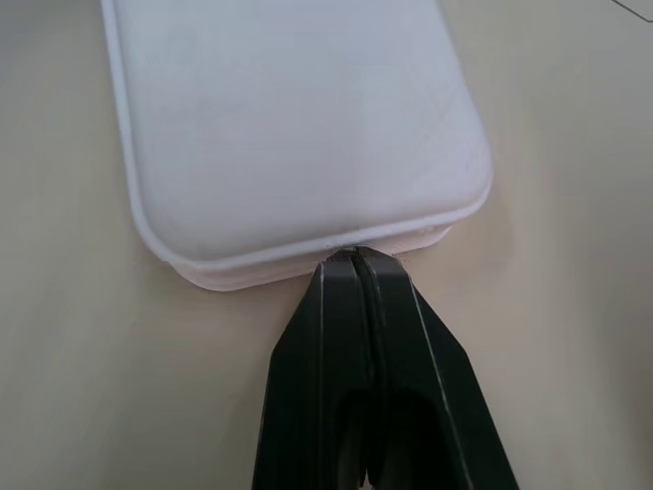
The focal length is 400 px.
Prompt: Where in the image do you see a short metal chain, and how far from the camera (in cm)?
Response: No short metal chain visible

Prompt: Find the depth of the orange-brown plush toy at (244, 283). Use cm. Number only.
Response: Not in view

